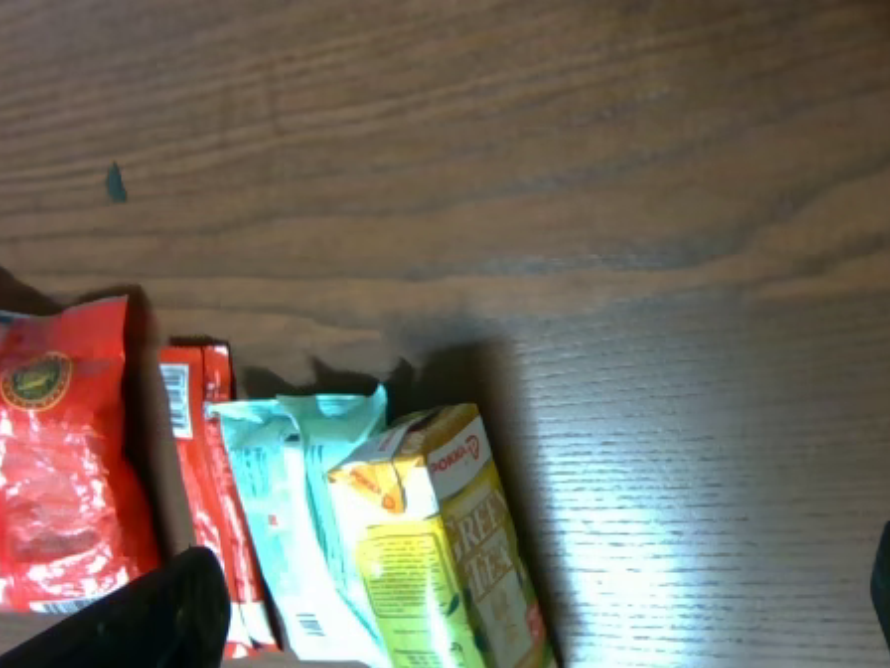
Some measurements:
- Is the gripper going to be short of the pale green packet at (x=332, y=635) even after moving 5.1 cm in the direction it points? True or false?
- true
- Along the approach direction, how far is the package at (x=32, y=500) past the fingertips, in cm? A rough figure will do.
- 16 cm ahead.
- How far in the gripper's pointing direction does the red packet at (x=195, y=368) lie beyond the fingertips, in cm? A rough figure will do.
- Roughly 18 cm.
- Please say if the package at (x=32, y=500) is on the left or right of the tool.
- The answer is left.
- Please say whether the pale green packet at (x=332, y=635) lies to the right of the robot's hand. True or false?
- false
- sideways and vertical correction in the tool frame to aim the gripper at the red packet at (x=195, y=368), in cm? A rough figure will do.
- Move the gripper 15 cm to the left and 5 cm down.
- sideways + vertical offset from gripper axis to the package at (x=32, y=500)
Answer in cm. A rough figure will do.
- The in-plane displacement from the gripper axis to the package at (x=32, y=500) amounts to 22 cm to the left and 10 cm down.
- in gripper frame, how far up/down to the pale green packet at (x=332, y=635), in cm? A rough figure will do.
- Go 15 cm down.
